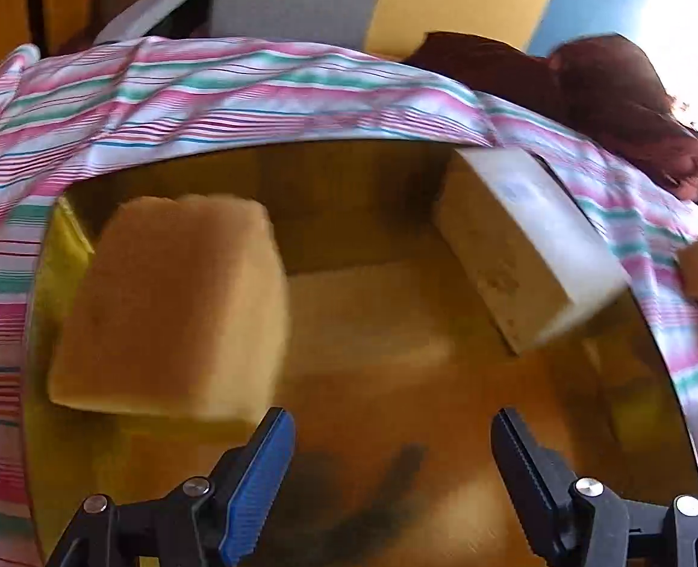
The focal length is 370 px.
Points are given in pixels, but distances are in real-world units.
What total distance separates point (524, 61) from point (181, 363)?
20.74 inches

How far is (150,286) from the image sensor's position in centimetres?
10.4

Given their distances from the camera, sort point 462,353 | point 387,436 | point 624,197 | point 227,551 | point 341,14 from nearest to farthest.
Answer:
point 227,551
point 387,436
point 462,353
point 624,197
point 341,14

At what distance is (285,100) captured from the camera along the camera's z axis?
26.0cm

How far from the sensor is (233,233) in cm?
11.0

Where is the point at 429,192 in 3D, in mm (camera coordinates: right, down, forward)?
(47, -54, 212)

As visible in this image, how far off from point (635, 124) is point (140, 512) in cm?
56.4

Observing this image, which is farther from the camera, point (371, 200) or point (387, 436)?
point (371, 200)

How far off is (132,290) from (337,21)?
33.00 inches

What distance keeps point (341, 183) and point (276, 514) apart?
0.161 m

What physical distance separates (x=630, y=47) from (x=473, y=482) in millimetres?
612

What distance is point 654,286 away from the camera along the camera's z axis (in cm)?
24.2

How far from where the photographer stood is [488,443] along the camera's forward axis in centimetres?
15.8

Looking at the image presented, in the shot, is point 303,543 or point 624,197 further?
point 624,197

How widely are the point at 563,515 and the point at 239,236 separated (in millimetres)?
113

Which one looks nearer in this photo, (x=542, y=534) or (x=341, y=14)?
(x=542, y=534)

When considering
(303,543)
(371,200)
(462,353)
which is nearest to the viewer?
(303,543)

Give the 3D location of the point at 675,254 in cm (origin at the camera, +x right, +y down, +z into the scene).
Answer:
(38.5, -4.5, 31.4)

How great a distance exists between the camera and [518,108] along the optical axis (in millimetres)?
364

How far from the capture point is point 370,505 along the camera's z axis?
137mm

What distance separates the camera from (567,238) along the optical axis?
147 mm

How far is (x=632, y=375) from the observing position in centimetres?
15.4

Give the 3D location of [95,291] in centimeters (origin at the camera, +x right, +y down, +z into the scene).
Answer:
(-8.7, 0.1, 10.5)
